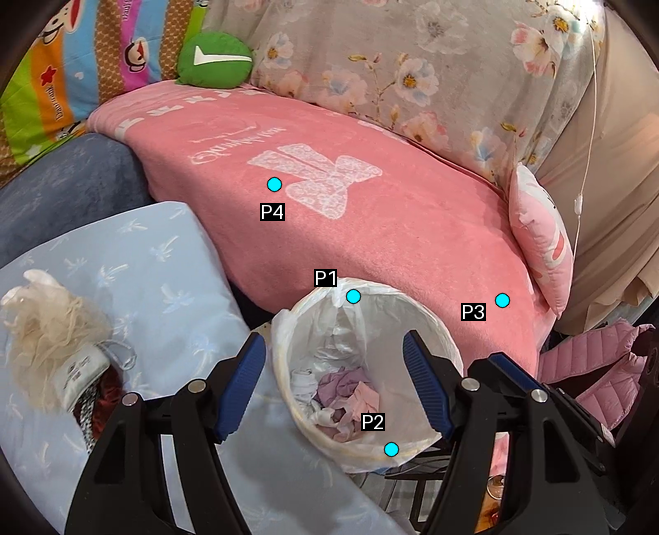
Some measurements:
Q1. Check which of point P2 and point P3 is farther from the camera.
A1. point P3

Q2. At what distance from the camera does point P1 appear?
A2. around 35.7 cm

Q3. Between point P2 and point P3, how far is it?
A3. around 33.7 cm

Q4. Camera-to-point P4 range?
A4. around 39.3 cm

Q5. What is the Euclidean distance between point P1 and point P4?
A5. around 22.1 cm

